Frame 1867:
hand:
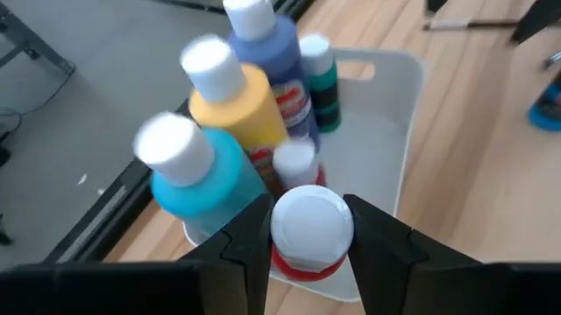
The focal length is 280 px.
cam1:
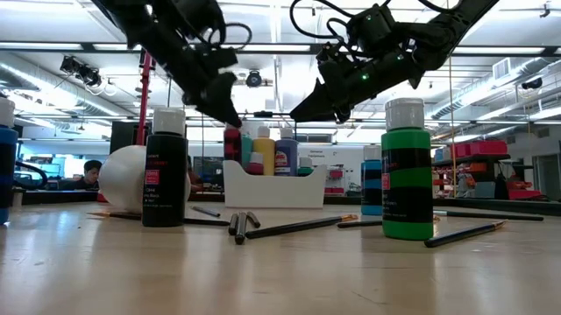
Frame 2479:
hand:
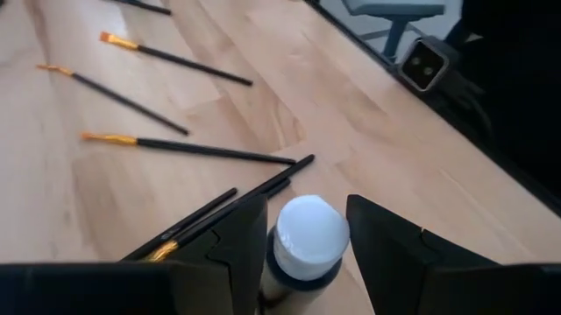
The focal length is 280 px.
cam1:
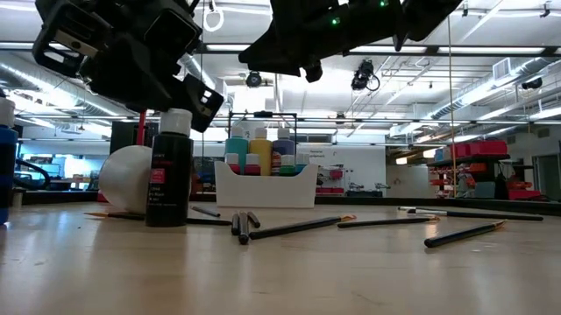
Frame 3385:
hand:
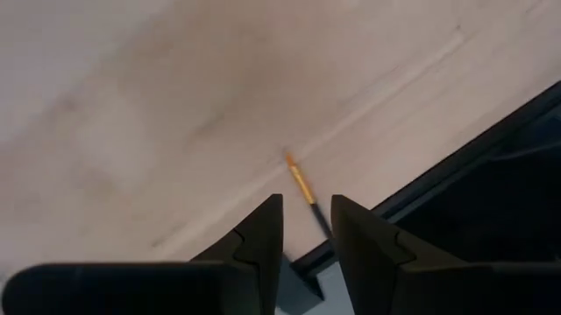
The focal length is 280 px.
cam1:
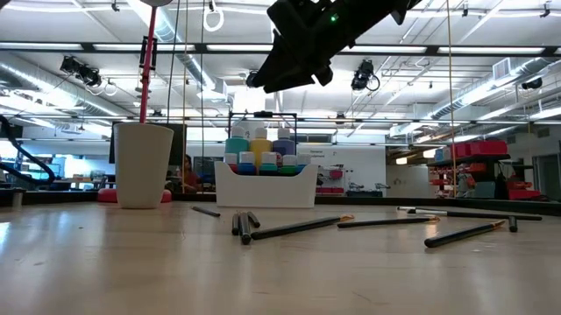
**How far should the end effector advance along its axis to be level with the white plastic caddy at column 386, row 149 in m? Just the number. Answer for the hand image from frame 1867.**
0.166

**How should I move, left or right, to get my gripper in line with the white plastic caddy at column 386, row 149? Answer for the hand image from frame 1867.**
right

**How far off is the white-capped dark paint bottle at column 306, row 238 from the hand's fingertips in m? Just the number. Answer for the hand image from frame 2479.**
0.013

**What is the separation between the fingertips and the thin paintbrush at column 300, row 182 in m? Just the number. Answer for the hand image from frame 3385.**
0.050

